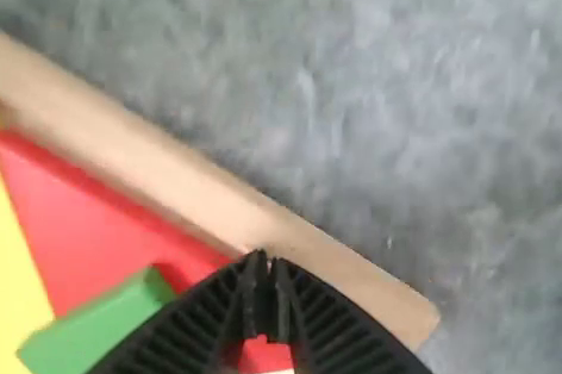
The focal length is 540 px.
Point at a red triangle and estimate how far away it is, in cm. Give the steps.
Location: (89, 237)
Edge pixels: (50, 298), (114, 190)
Size in the image = √((114 − 50)² + (298 − 190)²) = 126 px
Real size ≈ 3.0 cm
Depth = focal length × real size ÷ size in the image = 540 × 3.0 ÷ 126 = 12.9 cm
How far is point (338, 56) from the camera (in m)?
0.112
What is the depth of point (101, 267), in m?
0.121
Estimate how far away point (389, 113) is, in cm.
11.7
